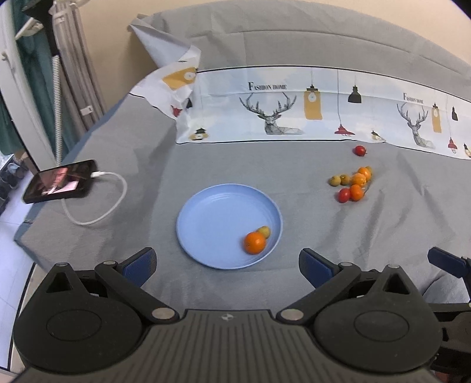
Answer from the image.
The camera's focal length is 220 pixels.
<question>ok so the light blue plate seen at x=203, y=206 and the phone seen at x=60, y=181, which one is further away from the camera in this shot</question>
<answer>light blue plate</answer>
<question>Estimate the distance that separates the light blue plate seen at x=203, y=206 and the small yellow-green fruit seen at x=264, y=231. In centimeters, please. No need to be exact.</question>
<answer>14</answer>
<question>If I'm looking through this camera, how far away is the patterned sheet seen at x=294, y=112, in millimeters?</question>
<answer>691</answer>
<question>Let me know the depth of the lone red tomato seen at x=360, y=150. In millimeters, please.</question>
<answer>548</answer>
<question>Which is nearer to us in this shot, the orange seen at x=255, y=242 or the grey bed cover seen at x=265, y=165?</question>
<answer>orange</answer>
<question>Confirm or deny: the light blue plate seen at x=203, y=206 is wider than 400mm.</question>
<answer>No</answer>
